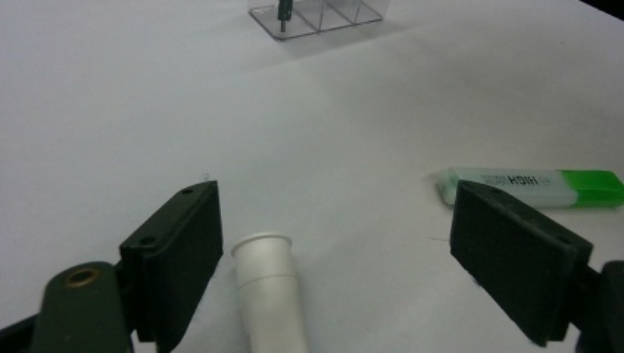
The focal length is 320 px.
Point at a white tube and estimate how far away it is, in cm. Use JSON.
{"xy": [271, 293], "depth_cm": 12.0}
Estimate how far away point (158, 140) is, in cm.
18.4
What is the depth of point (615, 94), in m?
0.296
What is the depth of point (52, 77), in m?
0.204
